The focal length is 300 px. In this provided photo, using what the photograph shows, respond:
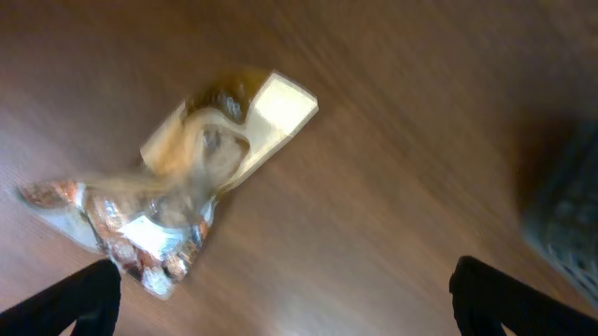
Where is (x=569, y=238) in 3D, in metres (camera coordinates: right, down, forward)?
(0.301, 0.078, 0.336)

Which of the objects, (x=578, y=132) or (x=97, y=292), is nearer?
(x=97, y=292)

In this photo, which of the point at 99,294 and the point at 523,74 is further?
the point at 523,74

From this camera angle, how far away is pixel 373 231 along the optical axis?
341mm

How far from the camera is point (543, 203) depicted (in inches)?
15.01

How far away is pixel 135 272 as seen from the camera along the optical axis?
0.843 feet

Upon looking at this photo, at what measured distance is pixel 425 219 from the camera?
359 millimetres

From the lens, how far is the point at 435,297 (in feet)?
1.23

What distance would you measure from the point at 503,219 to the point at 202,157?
382 millimetres

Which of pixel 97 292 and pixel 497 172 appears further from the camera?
pixel 497 172

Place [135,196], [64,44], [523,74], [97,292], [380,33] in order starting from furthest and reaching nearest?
1. [523,74]
2. [380,33]
3. [64,44]
4. [135,196]
5. [97,292]

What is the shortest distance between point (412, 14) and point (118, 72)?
0.989ft

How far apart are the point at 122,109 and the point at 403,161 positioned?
286mm

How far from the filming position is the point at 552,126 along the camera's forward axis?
1.317ft

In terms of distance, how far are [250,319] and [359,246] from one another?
0.14 m

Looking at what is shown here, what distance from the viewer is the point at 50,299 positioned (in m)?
0.07

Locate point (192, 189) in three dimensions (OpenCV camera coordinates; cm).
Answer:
(-9.0, 1.7, 25.2)

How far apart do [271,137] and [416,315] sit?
284mm

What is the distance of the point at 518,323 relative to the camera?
2.71 inches

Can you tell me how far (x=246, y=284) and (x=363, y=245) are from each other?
13.4 centimetres

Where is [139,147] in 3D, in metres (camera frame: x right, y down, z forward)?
(-0.143, -0.019, 0.269)

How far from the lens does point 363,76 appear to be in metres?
0.32

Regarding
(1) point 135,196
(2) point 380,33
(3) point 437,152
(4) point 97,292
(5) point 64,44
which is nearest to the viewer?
(4) point 97,292
